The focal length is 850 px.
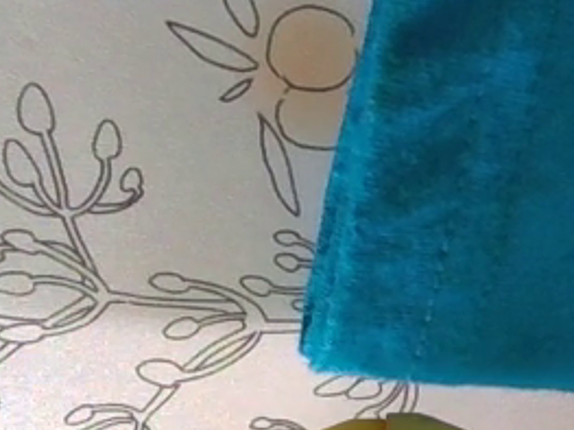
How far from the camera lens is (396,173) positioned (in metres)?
0.095

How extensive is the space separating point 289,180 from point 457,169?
0.021 m

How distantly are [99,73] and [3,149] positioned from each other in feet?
0.050

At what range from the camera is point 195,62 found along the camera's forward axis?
0.097 metres

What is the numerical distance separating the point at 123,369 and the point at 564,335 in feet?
0.186

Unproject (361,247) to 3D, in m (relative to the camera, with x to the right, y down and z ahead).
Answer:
(0.009, 0.004, 0.099)

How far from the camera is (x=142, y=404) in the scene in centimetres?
11.7

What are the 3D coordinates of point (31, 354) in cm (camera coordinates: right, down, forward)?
(-3.2, 1.8, 11.4)

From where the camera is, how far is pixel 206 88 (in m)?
0.099

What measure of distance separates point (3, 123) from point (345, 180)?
0.132 feet

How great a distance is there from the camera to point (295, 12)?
9.5 cm

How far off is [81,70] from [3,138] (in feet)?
0.042

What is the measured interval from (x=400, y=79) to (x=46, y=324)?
0.182 feet

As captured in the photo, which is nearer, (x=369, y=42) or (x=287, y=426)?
(x=369, y=42)

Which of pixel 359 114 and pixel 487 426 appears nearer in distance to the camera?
pixel 359 114

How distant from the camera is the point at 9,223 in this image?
0.107 metres

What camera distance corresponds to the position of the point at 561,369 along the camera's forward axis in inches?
4.15

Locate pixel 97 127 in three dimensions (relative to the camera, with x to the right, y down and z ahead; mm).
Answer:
(-22, -10, 101)

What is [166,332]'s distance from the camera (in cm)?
11.2

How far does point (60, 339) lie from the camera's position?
11.3cm
